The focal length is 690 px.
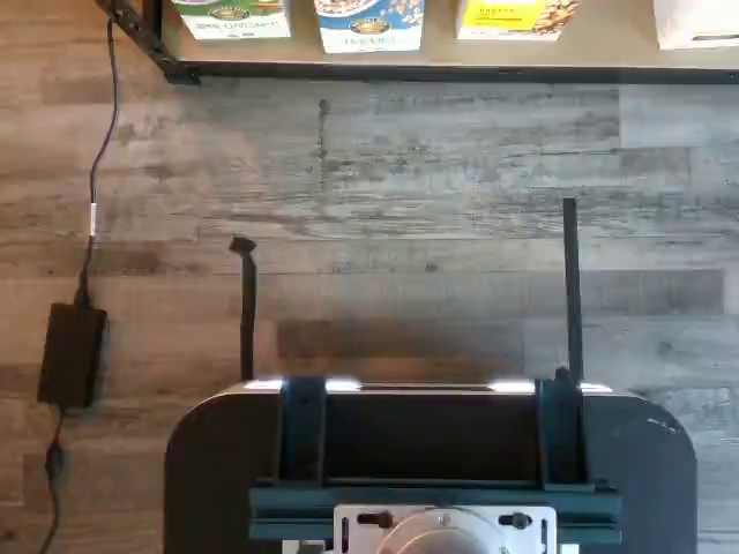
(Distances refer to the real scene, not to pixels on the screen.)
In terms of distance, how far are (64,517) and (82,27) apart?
2.305 feet

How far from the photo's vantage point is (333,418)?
66.2 centimetres

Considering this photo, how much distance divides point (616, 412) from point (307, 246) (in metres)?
0.500

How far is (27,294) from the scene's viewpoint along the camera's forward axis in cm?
100.5

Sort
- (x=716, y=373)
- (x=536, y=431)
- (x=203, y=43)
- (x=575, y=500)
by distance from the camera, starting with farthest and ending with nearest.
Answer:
(x=716, y=373), (x=203, y=43), (x=536, y=431), (x=575, y=500)

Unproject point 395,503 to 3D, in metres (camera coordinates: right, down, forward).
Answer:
(0.014, 0.182, 0.593)

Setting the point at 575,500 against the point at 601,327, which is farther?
the point at 601,327

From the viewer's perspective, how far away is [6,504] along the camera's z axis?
100.4 centimetres

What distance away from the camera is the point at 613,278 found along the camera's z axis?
0.980 metres

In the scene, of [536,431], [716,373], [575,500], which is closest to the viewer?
[575,500]

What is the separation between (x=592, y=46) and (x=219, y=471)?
699 millimetres

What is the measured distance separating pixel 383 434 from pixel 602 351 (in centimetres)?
44.6

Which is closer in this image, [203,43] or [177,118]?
[203,43]

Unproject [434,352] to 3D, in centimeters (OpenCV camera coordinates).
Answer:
(7.9, 9.0, 98.8)

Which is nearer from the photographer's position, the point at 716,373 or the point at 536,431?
the point at 536,431

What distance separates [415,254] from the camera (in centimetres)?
98.9

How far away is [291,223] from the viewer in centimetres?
99.3

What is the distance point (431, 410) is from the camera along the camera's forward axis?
0.660 m

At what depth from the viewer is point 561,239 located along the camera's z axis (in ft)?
3.224

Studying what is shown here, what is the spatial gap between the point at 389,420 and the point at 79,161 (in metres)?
0.637

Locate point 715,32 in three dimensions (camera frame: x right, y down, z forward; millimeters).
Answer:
(423, -323, 882)

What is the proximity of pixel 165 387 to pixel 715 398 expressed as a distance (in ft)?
2.538

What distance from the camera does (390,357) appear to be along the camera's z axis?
3.248ft
